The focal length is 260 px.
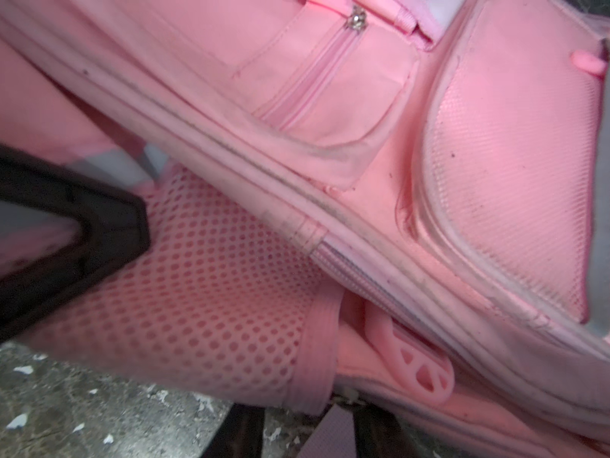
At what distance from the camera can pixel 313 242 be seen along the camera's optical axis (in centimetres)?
7.7

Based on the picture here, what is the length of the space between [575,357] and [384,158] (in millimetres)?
95

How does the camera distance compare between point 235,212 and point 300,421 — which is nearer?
point 235,212

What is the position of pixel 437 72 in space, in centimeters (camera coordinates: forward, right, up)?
(12.3, 6.3, 6.9)

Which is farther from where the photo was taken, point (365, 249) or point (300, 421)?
point (300, 421)

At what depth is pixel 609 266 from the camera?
101 mm

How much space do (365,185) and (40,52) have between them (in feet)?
0.334

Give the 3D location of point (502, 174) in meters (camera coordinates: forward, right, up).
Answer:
(0.108, 0.083, 0.021)

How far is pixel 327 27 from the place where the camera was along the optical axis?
11.9 cm

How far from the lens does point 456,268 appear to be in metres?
0.087

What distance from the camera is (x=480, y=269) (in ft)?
0.286

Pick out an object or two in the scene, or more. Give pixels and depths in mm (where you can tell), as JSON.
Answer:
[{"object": "grey webbing strip", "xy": [336, 432], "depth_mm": 145}, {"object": "mesh strap", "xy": [201, 302]}]

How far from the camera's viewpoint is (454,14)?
0.143 metres

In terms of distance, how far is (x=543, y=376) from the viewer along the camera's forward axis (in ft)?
0.282

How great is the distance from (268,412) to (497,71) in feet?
0.692

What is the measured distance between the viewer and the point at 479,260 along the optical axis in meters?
0.088

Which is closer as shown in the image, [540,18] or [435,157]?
[435,157]
